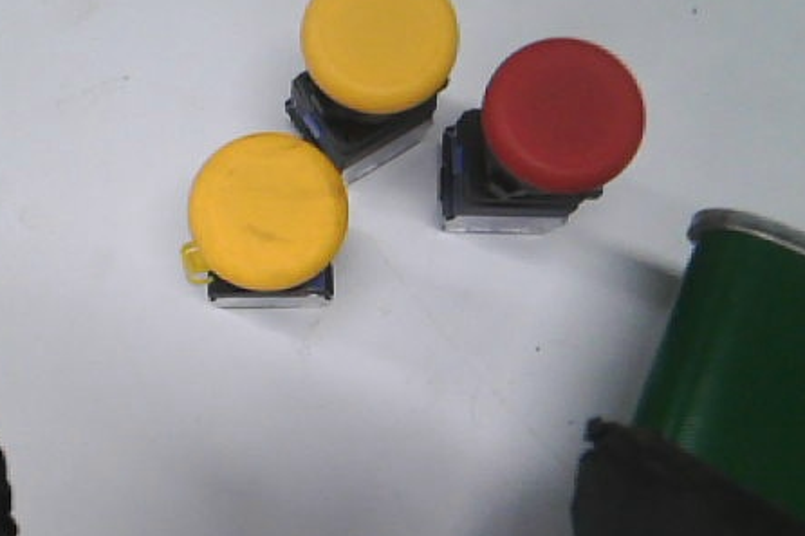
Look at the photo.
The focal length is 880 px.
1. which direction does the red button at x=562, y=101 need to be dragged to reach the yellow button at x=381, y=27, right or left?
Left
2. Is the red button at x=562, y=101 narrow enough for the robot's fingers, which open to 0.07 m?
Yes
